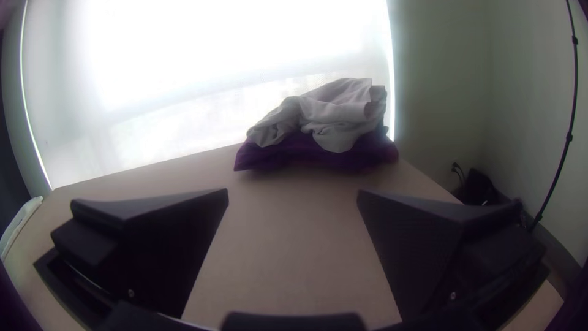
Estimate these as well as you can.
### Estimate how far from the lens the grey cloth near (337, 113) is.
301 mm

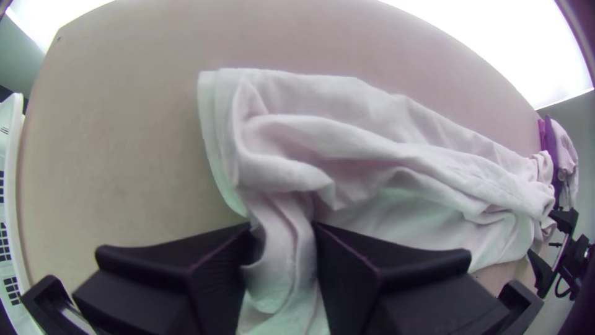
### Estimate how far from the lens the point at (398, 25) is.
140 mm

